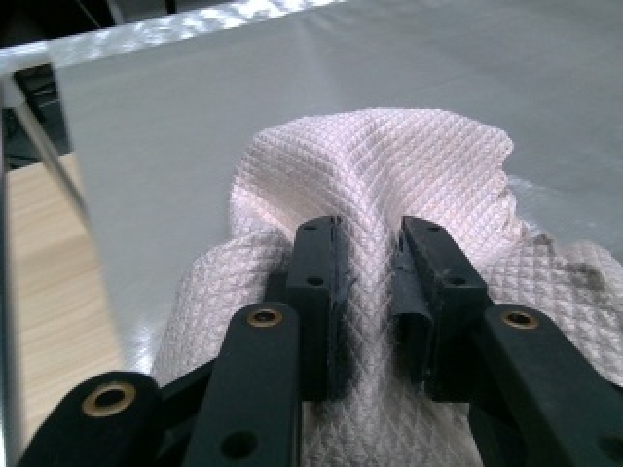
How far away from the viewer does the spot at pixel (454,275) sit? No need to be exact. 78 millimetres.
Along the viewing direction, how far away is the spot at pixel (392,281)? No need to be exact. 94 millimetres.
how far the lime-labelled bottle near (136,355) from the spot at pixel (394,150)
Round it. Not in frame.
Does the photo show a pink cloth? Yes.
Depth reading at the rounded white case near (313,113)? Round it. Rounded white case not found.
